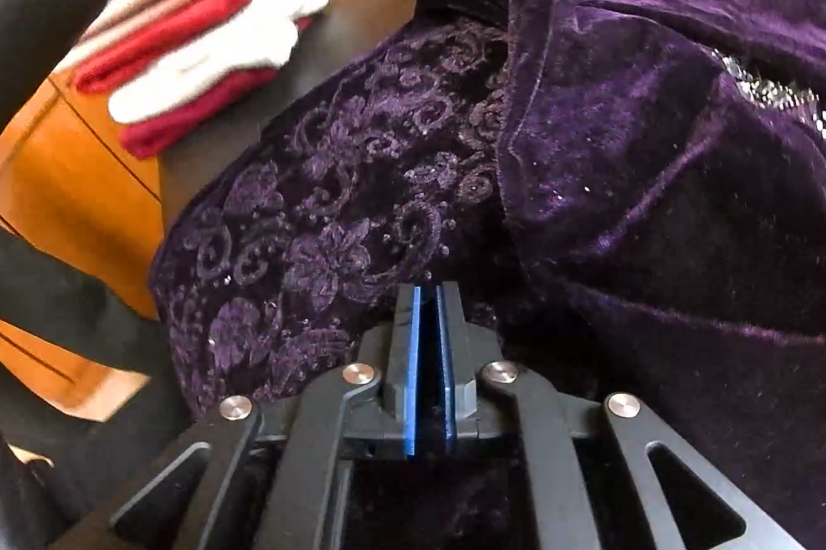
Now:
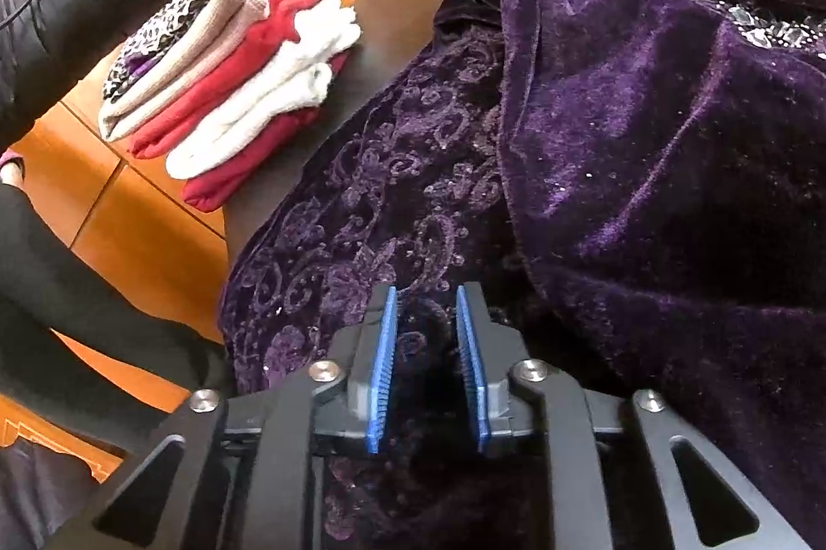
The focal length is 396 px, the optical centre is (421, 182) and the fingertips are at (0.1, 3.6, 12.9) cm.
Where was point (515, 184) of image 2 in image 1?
[512, 185]
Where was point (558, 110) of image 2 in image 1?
[554, 119]
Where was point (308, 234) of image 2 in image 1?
[266, 201]
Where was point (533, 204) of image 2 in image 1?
[530, 208]
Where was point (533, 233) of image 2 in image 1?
[531, 235]
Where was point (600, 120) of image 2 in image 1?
[597, 137]
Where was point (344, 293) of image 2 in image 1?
[310, 271]
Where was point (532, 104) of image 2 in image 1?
[530, 109]
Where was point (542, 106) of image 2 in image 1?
[538, 112]
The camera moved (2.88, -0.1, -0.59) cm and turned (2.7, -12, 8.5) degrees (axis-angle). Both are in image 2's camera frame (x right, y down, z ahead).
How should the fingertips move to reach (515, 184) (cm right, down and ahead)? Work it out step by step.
Same point in image 1: (512, 185)
Lens distortion: small
With the camera's turn undone = (512, 185) rotated by (-2.7, 12, -8.5) degrees = (606, 184)
Shift in x = 606 − 515 = 91 px
Pixels from centre = 606 − 421 = 185 px
Depth = (focal length × move right − pixels from centre × move ahead) / shift = (396 × 2.88 − 185 × (-0.59)) / 91 = (1140.48 − (-109.15)) / 91 = 1249.63 / 91 = 13.7 cm
Right of the camera = (x − centre x) × depth / focal length = (515 − 421) × 13.7 / 396 = 3.3 cm
Down from the camera = (y − centre y) × depth / focal length = (184 − 182) × 13.7 / 396 = 0.1 cm
Offset = (right, down, depth) − fingertips = (3.3, 0.1, 13.7) − (0.1, 3.6, 12.9) = (3.2, -3.5, 0.8) cm
Between the fingers? no
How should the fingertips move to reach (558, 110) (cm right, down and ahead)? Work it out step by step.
Same point in image 1: (554, 119)
Lens distortion: small
With the camera's turn undone = (554, 119) rotated by (-2.7, 12, -8.5) degrees = (642, 106)
Shift in x = 642 − 558 = 84 px
Pixels from centre = 642 − 421 = 221 px
Depth = (focal length × move right − pixels from centre × move ahead) / shift = (396 × 2.88 − 221 × (-0.59)) / 84 = (1140.48 − (-130.39)) / 84 = 1270.87 / 84 = 15.1 cm
Right of the camera ≈ 5.5 cm
Down from the camera ≈ -2.9 cm
Offset = (right, down, depth) − fingertips = (5.5, -2.9, 15.1) − (0.1, 3.6, 12.9) = (5.4, -6.5, 2.2) cm
Between the fingers? no
